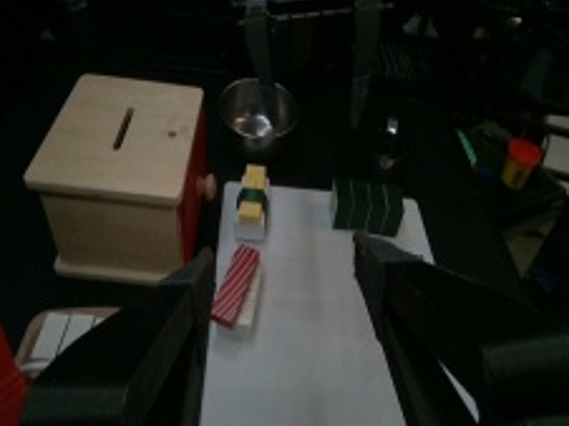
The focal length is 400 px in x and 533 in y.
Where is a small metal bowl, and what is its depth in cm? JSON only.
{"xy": [260, 119], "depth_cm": 61.1}
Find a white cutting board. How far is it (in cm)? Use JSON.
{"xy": [303, 417], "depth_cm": 36.0}
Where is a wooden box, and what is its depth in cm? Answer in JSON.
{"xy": [119, 175], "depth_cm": 37.0}
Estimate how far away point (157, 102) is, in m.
0.438
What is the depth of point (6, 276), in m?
0.411
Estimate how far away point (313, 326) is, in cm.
41.4
